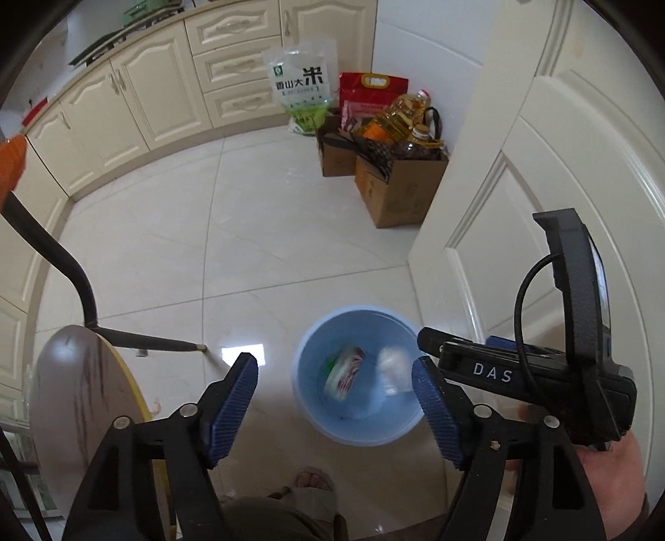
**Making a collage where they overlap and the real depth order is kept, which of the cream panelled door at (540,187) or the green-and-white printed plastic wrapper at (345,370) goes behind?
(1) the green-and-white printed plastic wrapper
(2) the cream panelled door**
1

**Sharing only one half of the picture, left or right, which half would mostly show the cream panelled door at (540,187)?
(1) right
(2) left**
1

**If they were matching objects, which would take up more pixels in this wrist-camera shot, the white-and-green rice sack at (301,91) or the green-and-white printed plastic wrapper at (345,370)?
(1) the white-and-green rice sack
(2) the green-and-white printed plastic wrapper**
2

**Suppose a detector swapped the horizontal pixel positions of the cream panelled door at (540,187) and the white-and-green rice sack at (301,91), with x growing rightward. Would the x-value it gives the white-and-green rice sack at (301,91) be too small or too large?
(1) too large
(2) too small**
1

